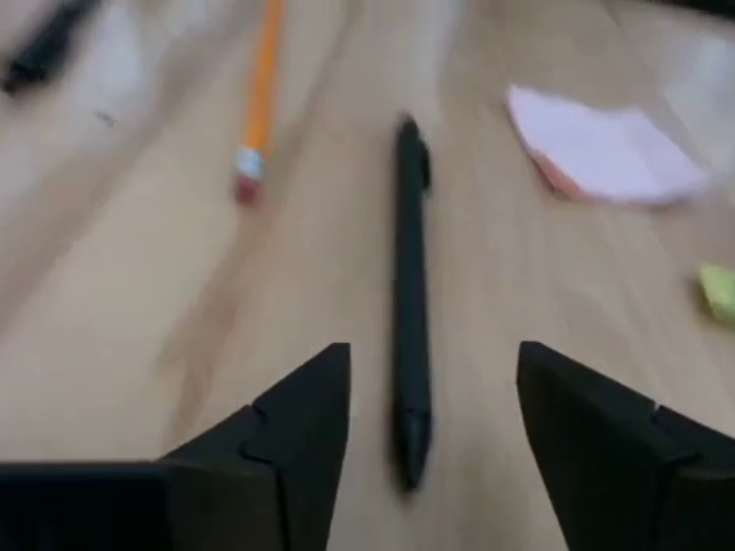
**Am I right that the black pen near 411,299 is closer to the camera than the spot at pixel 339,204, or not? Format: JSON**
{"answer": true}

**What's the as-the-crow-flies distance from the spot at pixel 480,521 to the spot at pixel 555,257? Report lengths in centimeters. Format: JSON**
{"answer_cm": 9.4}

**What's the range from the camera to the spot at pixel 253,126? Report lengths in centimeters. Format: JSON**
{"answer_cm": 18.0}

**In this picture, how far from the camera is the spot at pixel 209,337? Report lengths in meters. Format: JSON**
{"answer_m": 0.121}

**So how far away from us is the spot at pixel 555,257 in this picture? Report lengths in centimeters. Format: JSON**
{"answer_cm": 16.4}

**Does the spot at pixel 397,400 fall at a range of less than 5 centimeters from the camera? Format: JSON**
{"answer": false}

